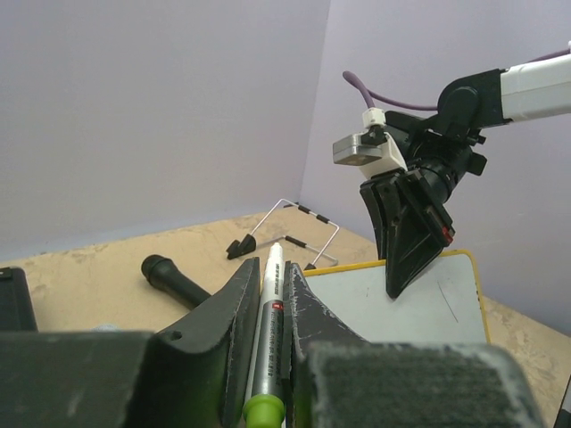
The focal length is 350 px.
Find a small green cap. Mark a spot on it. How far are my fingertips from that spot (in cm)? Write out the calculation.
Where the fingertips would meet: at (271, 274), depth ≈ 14.8 cm
Small green cap: at (264, 410), depth ≈ 8.3 cm
Ahead = object depth − fingertip depth = 8.3 − 14.8 = -6.5 cm
Right of the fingertips ≈ 0.2 cm
Down from the fingertips ≈ 2.2 cm
Total distance = √(ahead² + right² + down²) = √((-6.5)² + 0.2² + 2.2²) = 6.9 cm
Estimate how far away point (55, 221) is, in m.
0.606
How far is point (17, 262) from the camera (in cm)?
56.5
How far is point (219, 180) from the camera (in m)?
0.828
